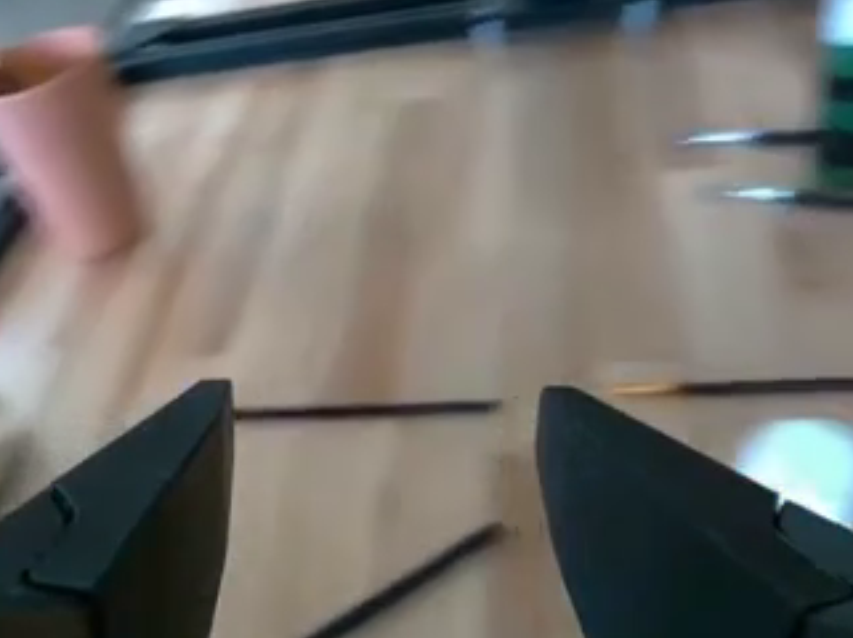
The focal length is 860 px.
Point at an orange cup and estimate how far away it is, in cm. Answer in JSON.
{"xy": [43, 97], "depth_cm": 46.3}
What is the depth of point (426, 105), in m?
0.590
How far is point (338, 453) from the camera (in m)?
0.377
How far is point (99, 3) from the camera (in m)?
3.335
